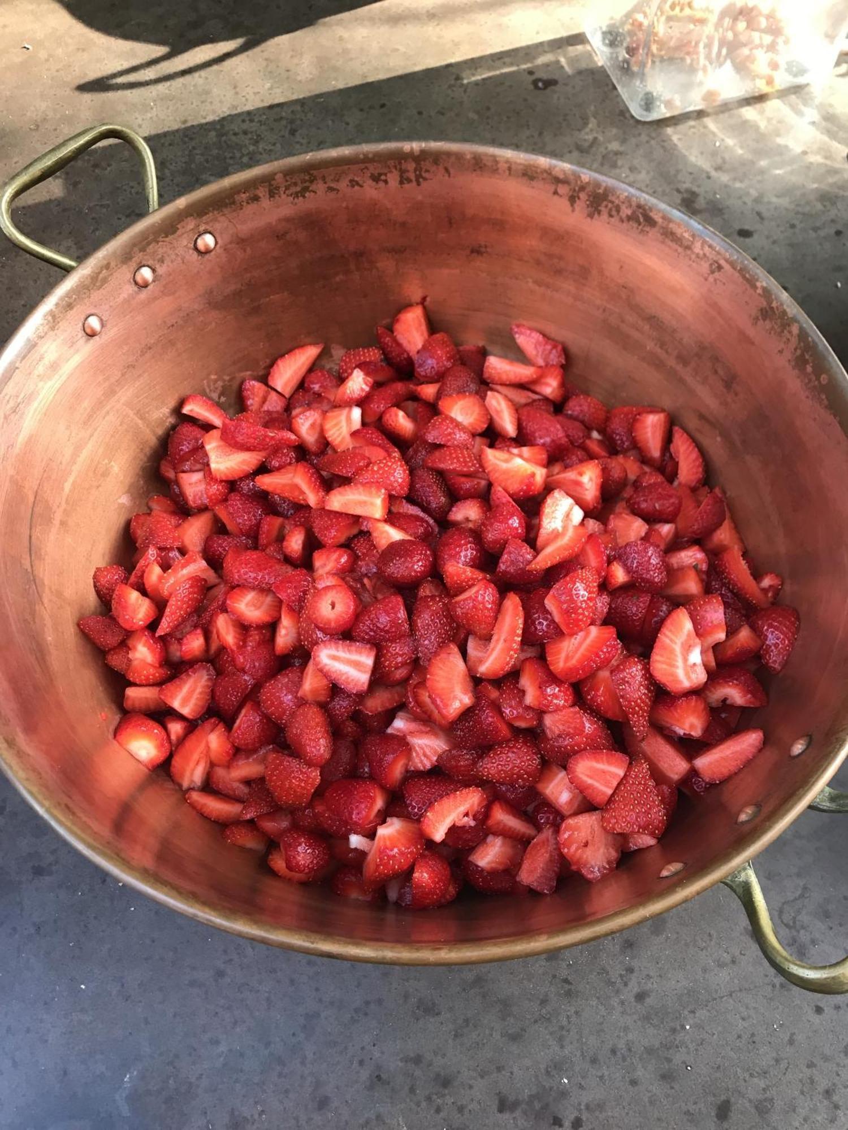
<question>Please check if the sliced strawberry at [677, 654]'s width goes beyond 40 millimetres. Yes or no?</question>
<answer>No</answer>
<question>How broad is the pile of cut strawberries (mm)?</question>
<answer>303 millimetres</answer>
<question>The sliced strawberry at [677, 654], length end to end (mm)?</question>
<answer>36 millimetres</answer>
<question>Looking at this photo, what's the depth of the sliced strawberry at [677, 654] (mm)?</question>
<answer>484 millimetres</answer>
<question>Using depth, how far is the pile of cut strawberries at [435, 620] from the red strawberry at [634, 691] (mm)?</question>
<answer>88 millimetres</answer>
